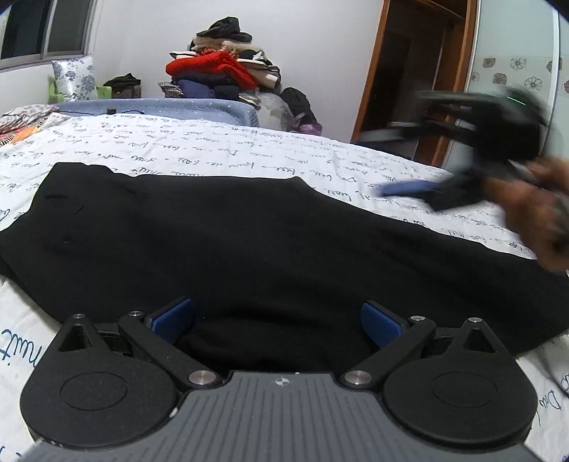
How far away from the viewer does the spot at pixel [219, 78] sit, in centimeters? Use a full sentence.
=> The estimated depth of the spot at pixel [219, 78] from the camera is 154.8 centimeters.
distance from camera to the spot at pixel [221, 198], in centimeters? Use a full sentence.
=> From where the picture was taken, the spot at pixel [221, 198] is about 24.4 centimeters away.
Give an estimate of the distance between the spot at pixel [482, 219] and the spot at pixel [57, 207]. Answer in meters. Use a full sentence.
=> The distance of the spot at pixel [482, 219] from the spot at pixel [57, 207] is about 0.647 meters.
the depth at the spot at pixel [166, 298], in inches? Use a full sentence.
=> The range from the camera to the spot at pixel [166, 298] is 5.7 inches.
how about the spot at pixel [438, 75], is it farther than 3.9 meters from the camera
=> no
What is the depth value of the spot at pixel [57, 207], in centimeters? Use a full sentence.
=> The z-distance from the camera to the spot at pixel [57, 207] is 17.5 centimeters.
